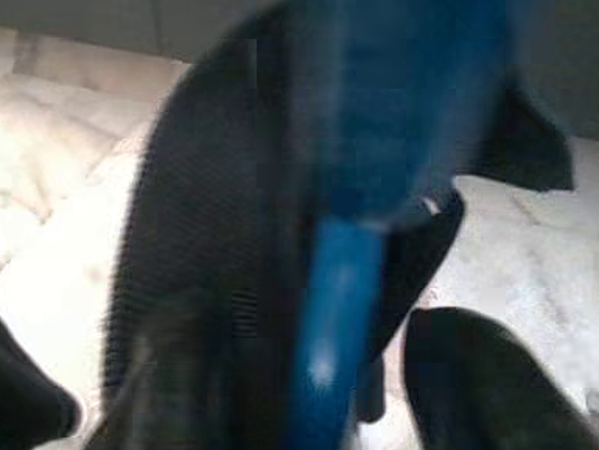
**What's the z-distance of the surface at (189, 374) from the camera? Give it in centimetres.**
7.4 cm

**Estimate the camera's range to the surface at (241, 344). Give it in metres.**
0.101 m

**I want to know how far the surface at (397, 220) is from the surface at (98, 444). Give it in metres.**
0.056 m

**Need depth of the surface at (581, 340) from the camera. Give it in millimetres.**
930 mm

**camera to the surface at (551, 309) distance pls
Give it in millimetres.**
954 mm

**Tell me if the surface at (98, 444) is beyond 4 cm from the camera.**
yes

